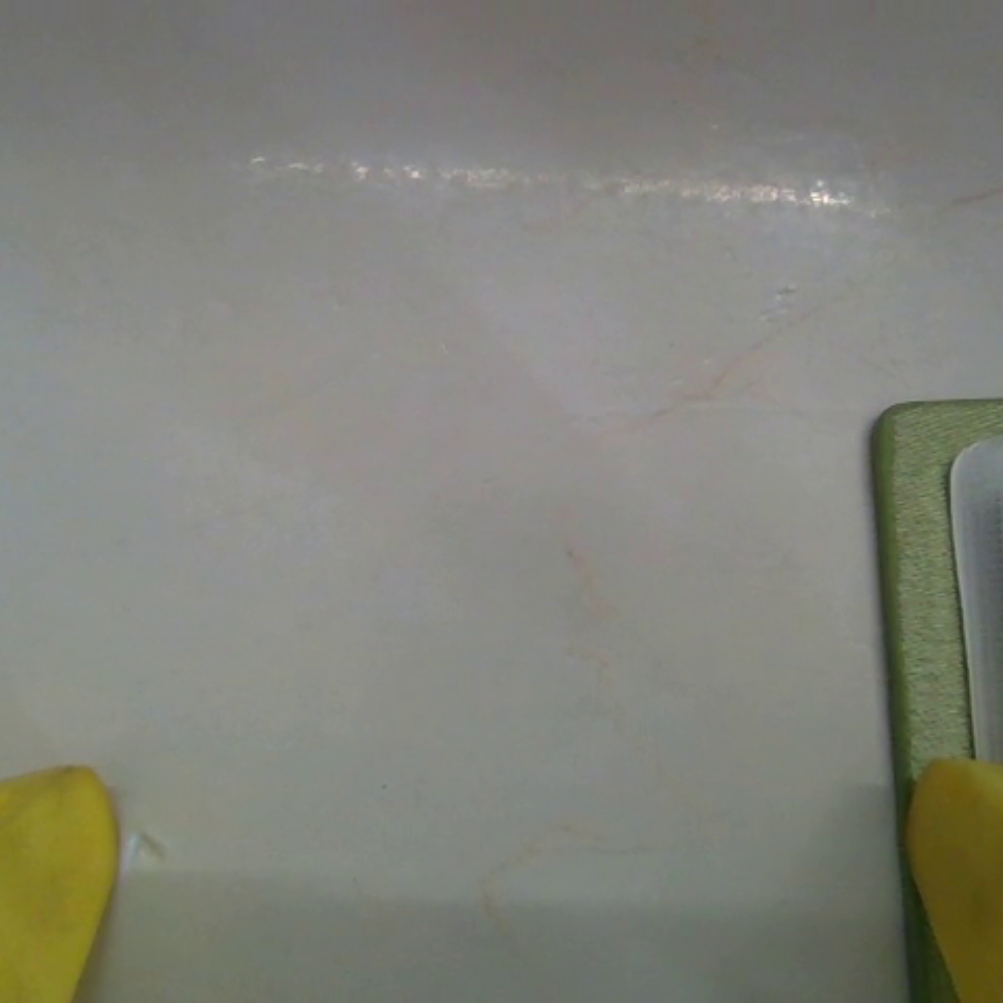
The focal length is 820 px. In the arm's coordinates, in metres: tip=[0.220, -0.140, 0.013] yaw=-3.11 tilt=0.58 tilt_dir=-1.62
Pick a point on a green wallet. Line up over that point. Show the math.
Green wallet: at (920, 439)
Spot straight below the gripper: (508, 800)
Gap right in the picture ≈ 0.050 m
Gap up in the picture ≈ 0.041 m
Picture right, in the arm's axes = (cos(yaw), sin(yaw)) = (cos(-3.11), sin(-3.11)) = (-1.000, -0.032)
Picture up, in the arm's axes = (-sin(yaw), cos(yaw)) = (0.032, -1.000)
Move = gap right × picture right + gap up × picture up = 0.050 × (-1.000, -0.032) + 0.041 × (0.032, -1.000) = (-0.049, -0.043) m
Goal = tip + move = (0.220, -0.140) + (-0.049, -0.043) = (0.171, -0.183) m
Distance to move = √((-0.049)² + (-0.043)²) = 0.065 m
Lined up before the move (within 0.02 m)? 0.065 ≥ 0.02, so no
